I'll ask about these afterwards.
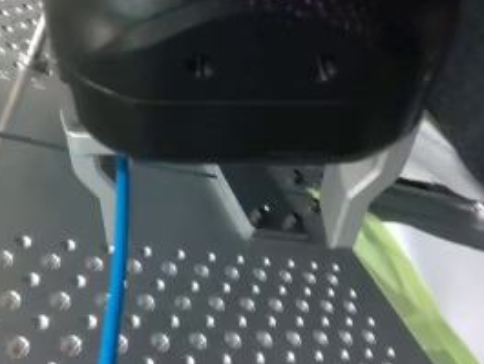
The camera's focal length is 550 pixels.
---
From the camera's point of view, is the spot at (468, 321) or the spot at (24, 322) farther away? The spot at (468, 321)
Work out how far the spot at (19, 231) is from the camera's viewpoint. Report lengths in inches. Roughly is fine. 9 inches
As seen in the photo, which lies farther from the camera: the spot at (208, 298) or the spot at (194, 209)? The spot at (194, 209)
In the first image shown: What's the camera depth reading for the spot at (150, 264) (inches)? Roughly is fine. 10 inches
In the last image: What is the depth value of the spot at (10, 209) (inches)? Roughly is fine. 9 inches
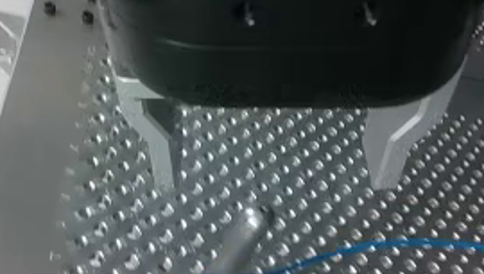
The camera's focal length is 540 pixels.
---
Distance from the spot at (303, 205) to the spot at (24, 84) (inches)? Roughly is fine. 9 inches
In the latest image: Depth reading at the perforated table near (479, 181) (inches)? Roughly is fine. 19 inches
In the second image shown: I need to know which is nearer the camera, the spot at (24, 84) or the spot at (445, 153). The spot at (24, 84)
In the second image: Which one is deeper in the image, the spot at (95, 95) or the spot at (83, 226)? The spot at (95, 95)
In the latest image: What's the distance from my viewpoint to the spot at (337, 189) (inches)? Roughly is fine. 17 inches
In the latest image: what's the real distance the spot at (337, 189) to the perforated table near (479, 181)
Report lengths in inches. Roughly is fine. 6 inches
